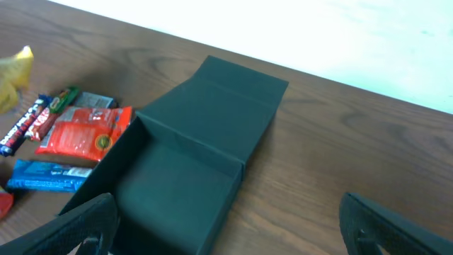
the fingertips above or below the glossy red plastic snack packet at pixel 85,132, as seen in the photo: below
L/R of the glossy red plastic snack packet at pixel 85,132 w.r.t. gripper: left
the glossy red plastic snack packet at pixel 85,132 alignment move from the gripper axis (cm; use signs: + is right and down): (-25.2, 11.0)
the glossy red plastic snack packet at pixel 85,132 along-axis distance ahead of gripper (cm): 29.7
